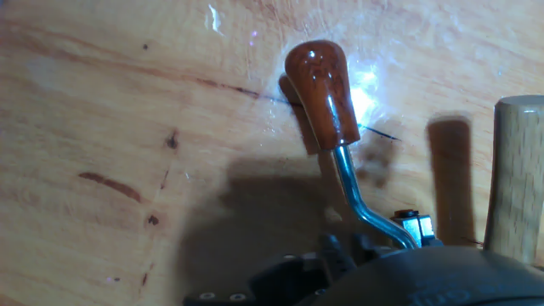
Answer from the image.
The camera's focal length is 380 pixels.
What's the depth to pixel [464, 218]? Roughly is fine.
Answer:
33 cm or so.
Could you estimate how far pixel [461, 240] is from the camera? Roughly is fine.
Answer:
Depth: 33 cm.
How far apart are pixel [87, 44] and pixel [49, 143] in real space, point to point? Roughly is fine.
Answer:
roughly 10 cm
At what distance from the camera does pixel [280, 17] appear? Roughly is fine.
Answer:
33 cm.
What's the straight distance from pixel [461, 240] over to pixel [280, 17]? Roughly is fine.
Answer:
The distance is about 25 cm.
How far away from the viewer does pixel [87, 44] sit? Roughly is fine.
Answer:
It's roughly 35 cm from the lens.
